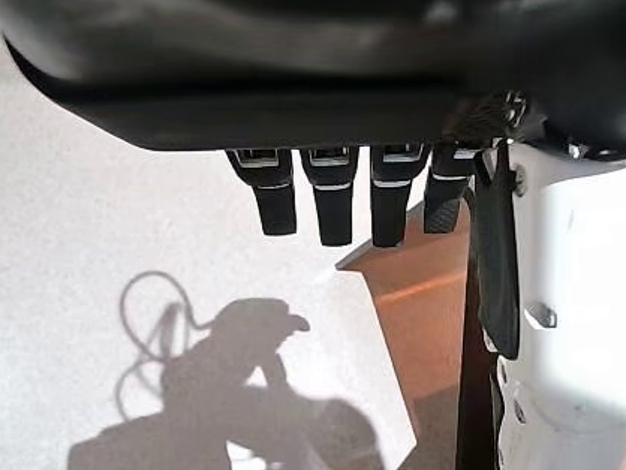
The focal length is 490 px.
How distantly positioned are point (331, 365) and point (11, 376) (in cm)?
33.7

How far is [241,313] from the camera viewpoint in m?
0.587

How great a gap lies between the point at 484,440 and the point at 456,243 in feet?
1.023

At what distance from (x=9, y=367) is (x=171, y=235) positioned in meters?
0.212

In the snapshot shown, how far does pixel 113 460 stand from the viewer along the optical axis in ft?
1.657

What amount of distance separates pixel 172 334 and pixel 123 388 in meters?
0.074

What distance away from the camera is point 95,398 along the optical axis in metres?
0.523

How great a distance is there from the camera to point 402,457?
0.560m

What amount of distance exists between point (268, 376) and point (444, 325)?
24.3 centimetres

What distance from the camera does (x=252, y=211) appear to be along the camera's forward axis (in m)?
0.638

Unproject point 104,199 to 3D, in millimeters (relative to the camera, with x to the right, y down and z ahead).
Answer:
(-243, -40, 605)

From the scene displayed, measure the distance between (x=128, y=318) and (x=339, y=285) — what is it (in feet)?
0.821

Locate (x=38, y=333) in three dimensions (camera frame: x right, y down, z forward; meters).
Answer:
(-0.287, 0.105, 0.537)

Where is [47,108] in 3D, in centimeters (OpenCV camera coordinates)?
(-31.7, -15.1, 63.5)

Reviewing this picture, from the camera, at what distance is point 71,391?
52.2cm

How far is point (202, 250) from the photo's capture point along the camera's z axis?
1.988 feet

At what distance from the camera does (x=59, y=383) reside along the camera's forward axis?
0.523 m

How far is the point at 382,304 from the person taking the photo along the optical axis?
24.72 inches
